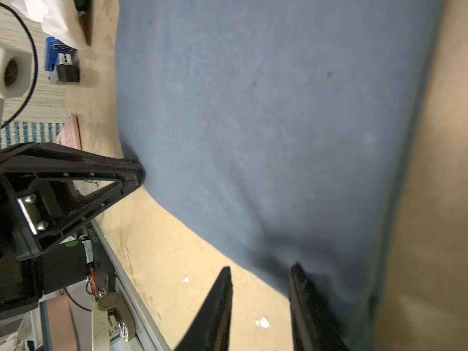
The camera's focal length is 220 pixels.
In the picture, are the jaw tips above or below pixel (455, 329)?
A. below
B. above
B.
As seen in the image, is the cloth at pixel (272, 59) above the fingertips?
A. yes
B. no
A.
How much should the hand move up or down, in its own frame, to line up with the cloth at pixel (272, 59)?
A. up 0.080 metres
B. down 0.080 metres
A.
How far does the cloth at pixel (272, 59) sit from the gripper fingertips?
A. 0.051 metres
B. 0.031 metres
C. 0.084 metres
C.
